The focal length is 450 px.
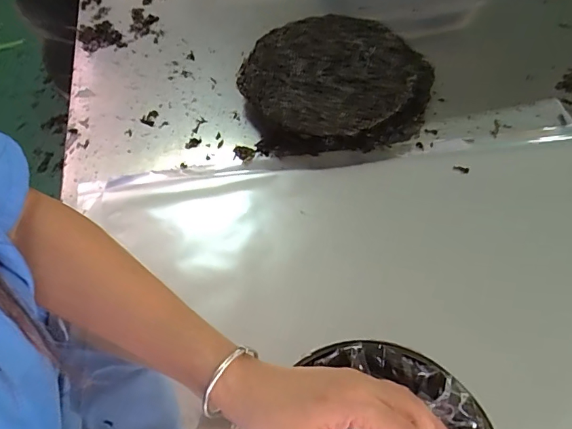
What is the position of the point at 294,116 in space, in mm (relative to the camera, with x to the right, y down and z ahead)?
(9, -114, 515)

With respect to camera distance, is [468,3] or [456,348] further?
[468,3]

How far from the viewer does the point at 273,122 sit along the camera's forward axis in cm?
53.1

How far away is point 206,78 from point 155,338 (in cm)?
40.9

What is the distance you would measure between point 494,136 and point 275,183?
282 millimetres

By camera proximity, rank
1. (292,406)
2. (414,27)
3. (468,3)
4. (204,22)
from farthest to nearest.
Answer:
(414,27) > (468,3) > (204,22) > (292,406)

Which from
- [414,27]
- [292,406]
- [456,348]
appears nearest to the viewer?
[292,406]

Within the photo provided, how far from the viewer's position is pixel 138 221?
0.513 metres

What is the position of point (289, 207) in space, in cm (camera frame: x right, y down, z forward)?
(0.4, -0.8, 50.0)

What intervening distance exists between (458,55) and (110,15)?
0.811 meters

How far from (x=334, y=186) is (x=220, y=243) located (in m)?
0.145

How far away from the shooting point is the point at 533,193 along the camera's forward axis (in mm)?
502

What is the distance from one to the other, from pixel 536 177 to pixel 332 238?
246 millimetres

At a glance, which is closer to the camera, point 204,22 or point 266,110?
point 266,110

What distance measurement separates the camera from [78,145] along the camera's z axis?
571 mm

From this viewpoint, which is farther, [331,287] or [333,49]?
[333,49]

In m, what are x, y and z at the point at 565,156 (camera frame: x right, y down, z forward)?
(0.333, -0.069, 0.529)

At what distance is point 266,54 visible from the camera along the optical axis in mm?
575

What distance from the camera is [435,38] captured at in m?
1.038

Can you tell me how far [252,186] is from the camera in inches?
20.06

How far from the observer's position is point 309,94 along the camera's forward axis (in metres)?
0.533

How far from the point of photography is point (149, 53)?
0.659 m

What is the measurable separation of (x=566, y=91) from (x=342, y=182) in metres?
0.342
